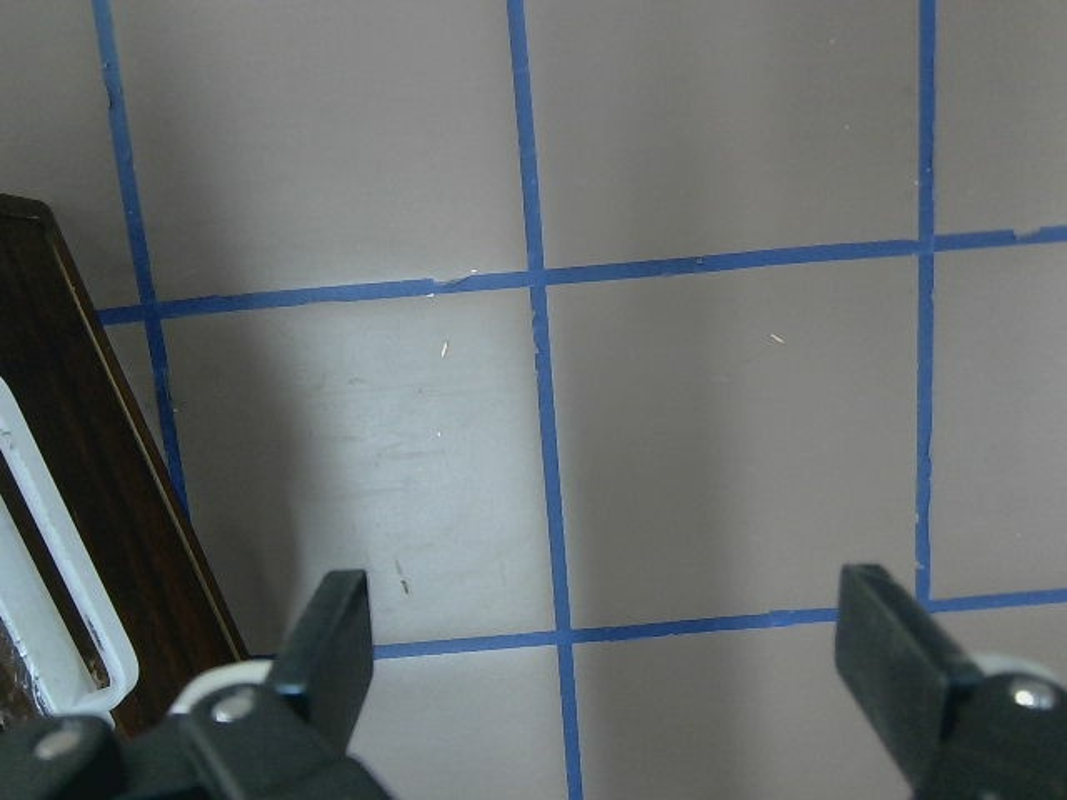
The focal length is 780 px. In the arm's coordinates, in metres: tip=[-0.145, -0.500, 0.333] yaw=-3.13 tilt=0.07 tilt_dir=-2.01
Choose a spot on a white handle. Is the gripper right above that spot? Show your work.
White handle: at (45, 645)
Going straight down, the gripper lands at: (562, 382)
Gap right in the image ≈ -0.228 m
Gap up in the image ≈ -0.088 m
Image right, in the arm's axes = (cos(yaw), sin(yaw)) = (cos(-3.13), sin(-3.13)) = (-1.000, -0.012)
Image up, in the arm's axes = (-sin(yaw), cos(yaw)) = (0.012, -1.000)
Move = gap right × image right + gap up × image up = -0.228 × (-1.000, -0.012) + (-0.088) × (0.012, -1.000) = (0.227, 0.091) m
Target = tip + move = (-0.145, -0.500) + (0.227, 0.091) = (0.082, -0.409) m
Length of the move = √(0.227² + 0.091²) = 0.245 m
Lined up (within 0.02 m)? 0.245 ≥ 0.02, so no
